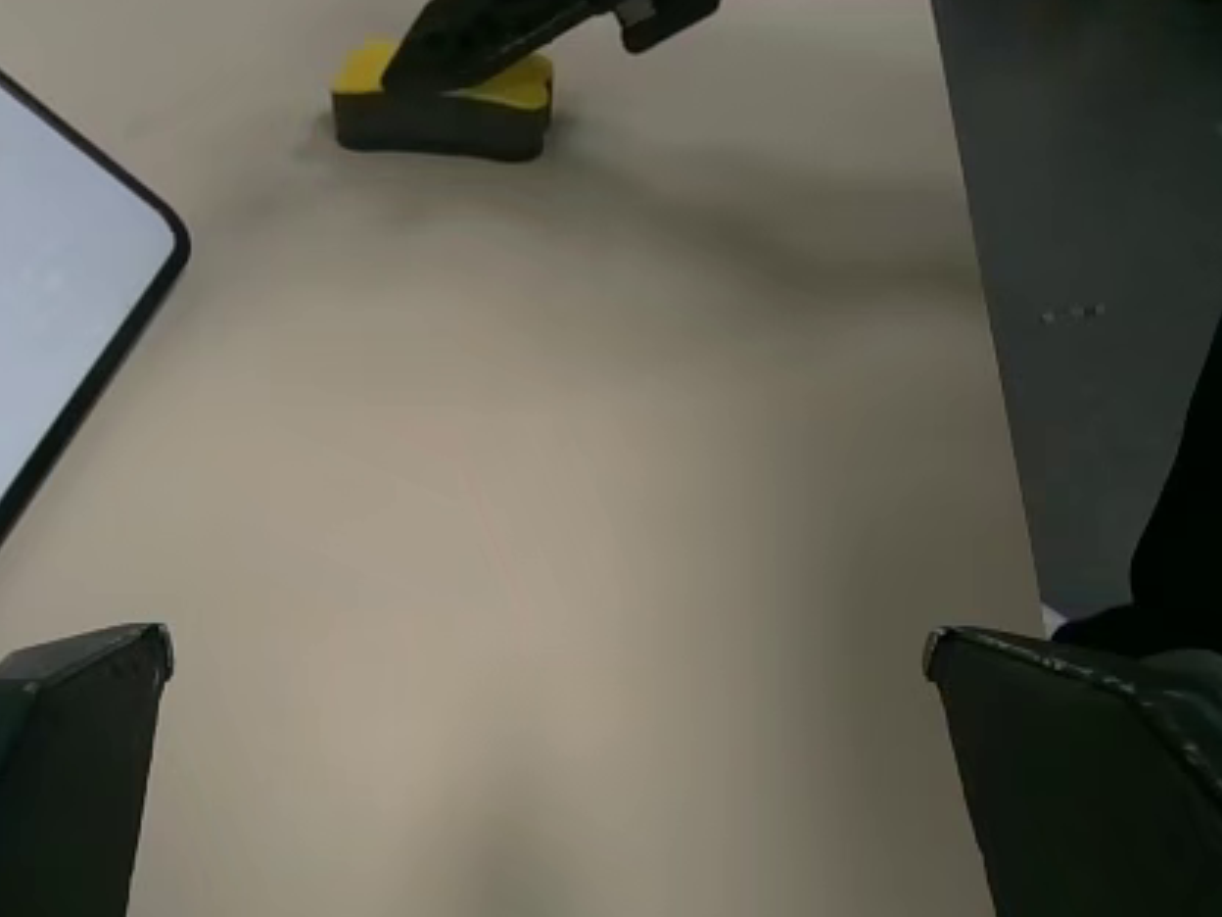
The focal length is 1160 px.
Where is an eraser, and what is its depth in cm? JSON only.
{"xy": [445, 110], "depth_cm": 35.2}
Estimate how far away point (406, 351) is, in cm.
29.1
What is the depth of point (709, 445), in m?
0.264
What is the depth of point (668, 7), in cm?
31.6
